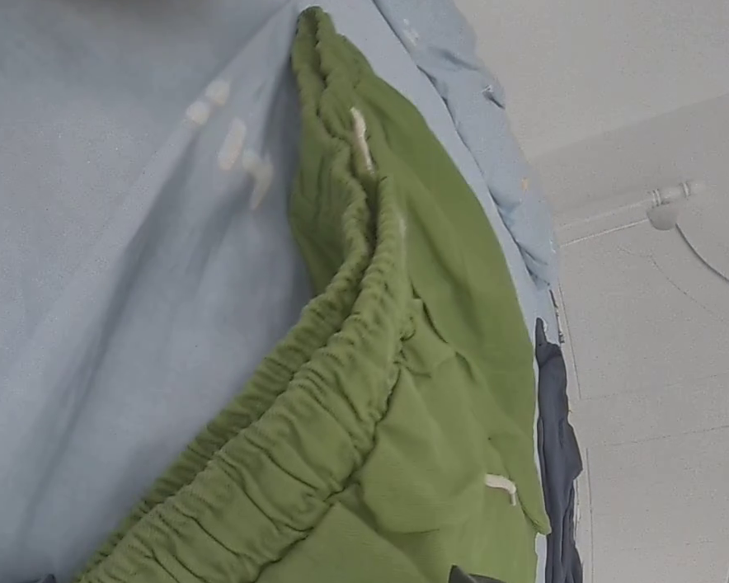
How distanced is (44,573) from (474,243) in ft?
0.882

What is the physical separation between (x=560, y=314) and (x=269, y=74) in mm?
1253

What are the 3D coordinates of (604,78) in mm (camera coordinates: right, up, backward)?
(959, 840, -1581)

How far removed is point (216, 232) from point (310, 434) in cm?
7.7

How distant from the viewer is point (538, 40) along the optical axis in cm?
150.5

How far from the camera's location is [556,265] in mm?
978

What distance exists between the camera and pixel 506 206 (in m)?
0.811

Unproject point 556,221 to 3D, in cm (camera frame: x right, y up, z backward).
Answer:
(66.6, 25.2, -149.2)

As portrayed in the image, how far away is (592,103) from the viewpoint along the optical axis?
1.665 meters

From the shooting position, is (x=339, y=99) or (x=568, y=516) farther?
(x=568, y=516)

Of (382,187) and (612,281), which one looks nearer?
(382,187)

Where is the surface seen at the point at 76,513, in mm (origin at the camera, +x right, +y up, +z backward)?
(-60, -47, -69)

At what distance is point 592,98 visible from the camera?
5.407 feet

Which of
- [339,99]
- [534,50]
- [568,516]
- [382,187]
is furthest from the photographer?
[534,50]

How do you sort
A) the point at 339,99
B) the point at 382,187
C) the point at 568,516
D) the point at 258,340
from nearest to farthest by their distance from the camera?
the point at 258,340 → the point at 382,187 → the point at 339,99 → the point at 568,516

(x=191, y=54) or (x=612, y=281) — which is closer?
(x=191, y=54)

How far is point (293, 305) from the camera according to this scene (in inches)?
6.44

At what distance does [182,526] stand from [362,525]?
4.5 cm

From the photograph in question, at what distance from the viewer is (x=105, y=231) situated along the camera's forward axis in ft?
0.324

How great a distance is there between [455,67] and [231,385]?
2.209ft

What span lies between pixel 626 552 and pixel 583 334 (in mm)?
587

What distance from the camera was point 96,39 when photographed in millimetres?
114

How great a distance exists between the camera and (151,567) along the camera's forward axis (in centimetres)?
6.8
